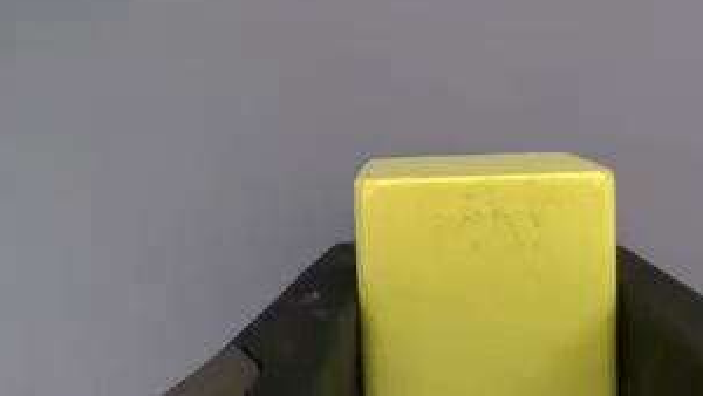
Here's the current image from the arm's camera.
estimated depth of the yellow-green block at (486, 331) = 8.6 cm.
the spot at pixel (659, 214) depth value = 13.8 cm.
depth reading for the spot at pixel (17, 392) = 13.8 cm.
closest between the spot at pixel (294, 5) and the spot at pixel (587, 190) = The spot at pixel (587, 190).
